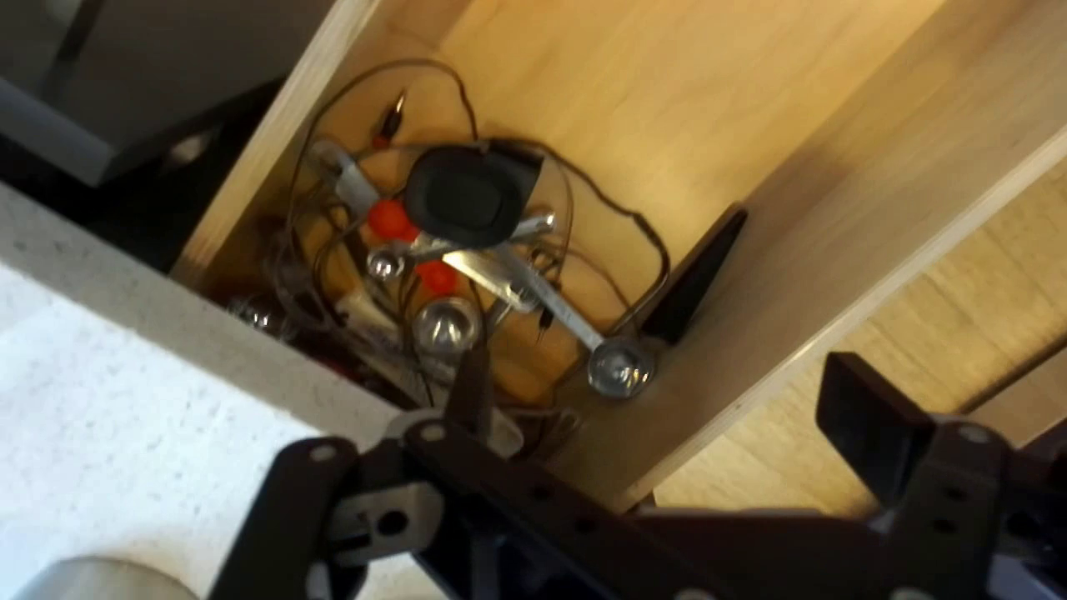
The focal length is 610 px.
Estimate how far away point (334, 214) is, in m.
0.34
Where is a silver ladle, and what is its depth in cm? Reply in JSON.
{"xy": [622, 367], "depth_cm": 37.3}
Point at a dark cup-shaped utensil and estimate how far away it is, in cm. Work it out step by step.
Location: (462, 197)
Edges: (409, 173), (522, 217)
Span in the image = √((522 − 409)² + (217 − 173)²) = 121 px
Actual span ≈ 6.0 cm
Depth = focal length × actual span / span in the image = 610 × 6.0 / 121 = 30.2 cm
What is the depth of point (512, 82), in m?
0.30
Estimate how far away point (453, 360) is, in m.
0.38
